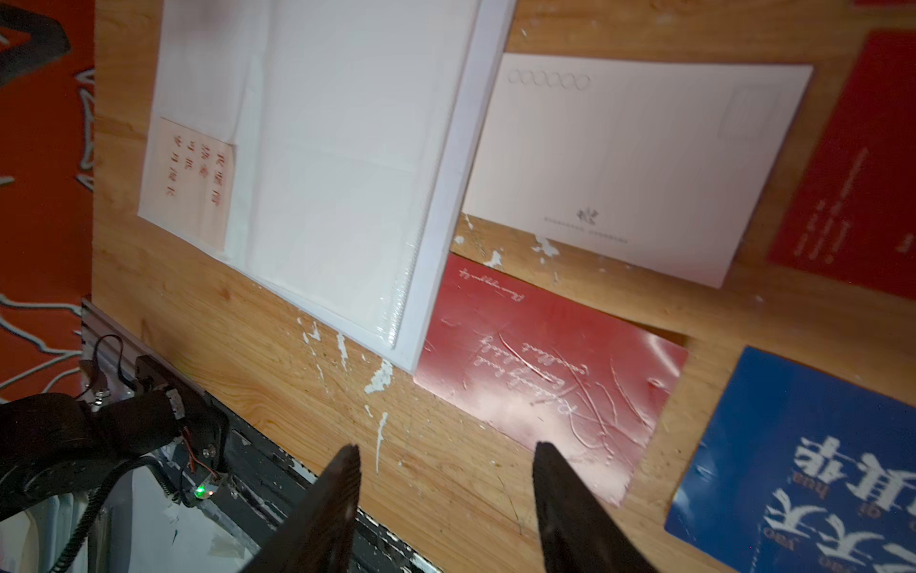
**Question:** Which image direction, right or left, takes a centred tool toward the blue card seen at (803,461)?
**Answer:** right

**Question:** Does dragging the plain white card seen at (635,164) leftward take it away from the middle of the image?
**Answer:** no

**Question:** If the arm must stay on the far side of the blue card seen at (803,461) from the red script card seen at (550,371), which side of the blue card seen at (803,461) should it be on, right or left?
**Answer:** right

**Question:** With image rows numbered from the top starting at zero, is the row number of the blue card seen at (803,461) larger than that of the red script card seen at (550,371)?
**Answer:** yes

